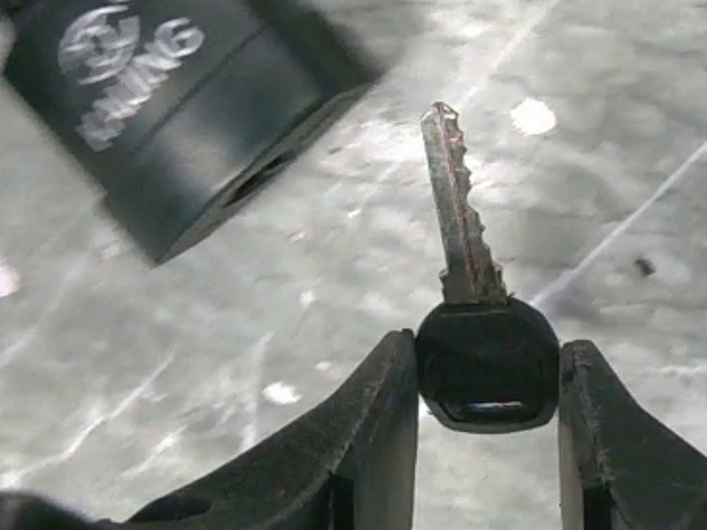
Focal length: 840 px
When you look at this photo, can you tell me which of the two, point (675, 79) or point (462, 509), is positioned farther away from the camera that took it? The farther one is point (462, 509).
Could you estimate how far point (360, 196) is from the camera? Depth: 18.0 cm.
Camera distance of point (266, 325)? Looks like 20.4 cm.
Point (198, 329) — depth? Around 21.2 cm.
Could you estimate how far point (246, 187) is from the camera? About 17.4 cm from the camera.
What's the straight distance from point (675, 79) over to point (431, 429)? That's roughly 10.0 cm.
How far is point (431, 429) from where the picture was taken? Somewhere near 19.9 cm.
